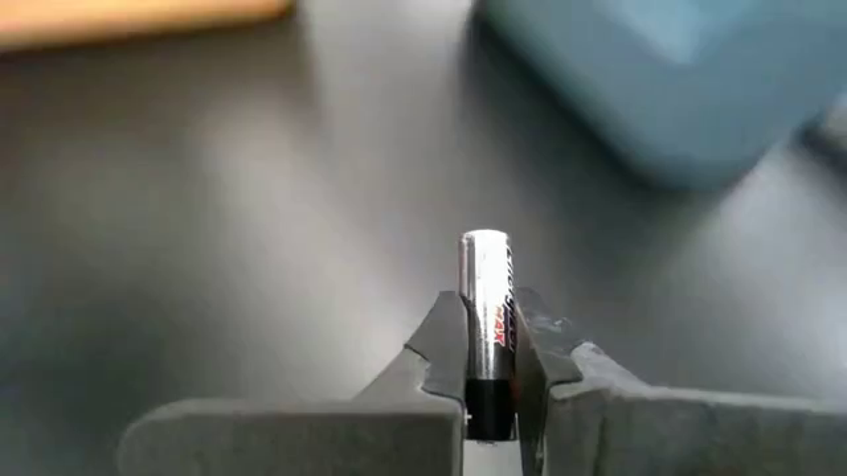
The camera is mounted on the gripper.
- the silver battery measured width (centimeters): 1.1
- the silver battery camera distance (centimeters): 9.9
